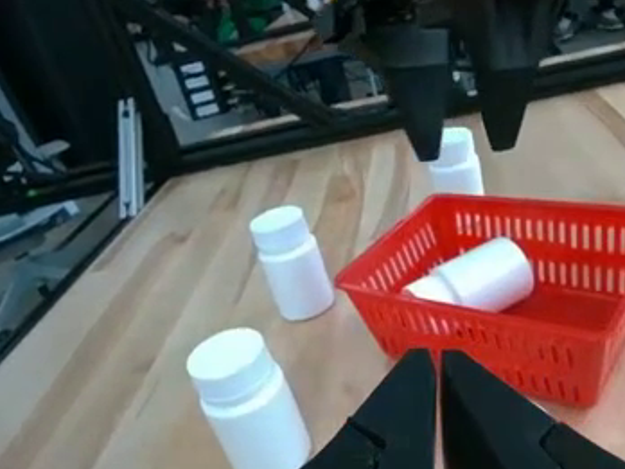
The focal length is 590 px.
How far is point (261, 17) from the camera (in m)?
1.932
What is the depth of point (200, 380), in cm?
25.1
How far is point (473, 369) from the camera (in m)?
0.094
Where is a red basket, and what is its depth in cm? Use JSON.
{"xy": [548, 344], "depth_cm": 25.2}
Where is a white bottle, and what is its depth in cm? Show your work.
Location: (248, 407)
Edges: (212, 426), (288, 388)
Size in the image = √((288 - 212)² + (426 - 388)²) = 85 px
True size ≈ 3.7 cm
Depth = focal length × true size / size in the image = 590 × 3.7 / 85 = 25.7 cm
